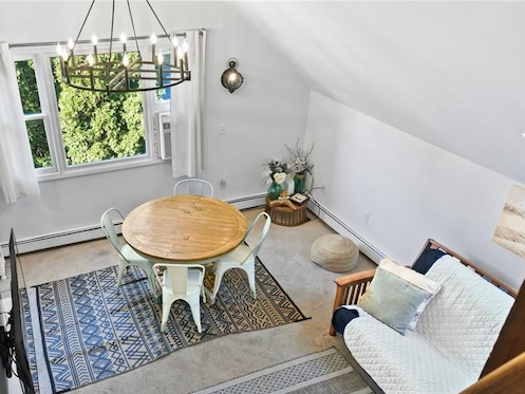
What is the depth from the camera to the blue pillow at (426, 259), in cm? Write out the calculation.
Edge pixels: (415, 271), (438, 249)
Real size across the line of sight ~ 26.2 cm
Size in the image = sqrt((438 - 415)**2 + (271 - 249)**2) = 32 px
Focal length ~ 480 px
Depth = focal length * real size / size in the image = 480 * 26.2 / 32 = 393.0 cm
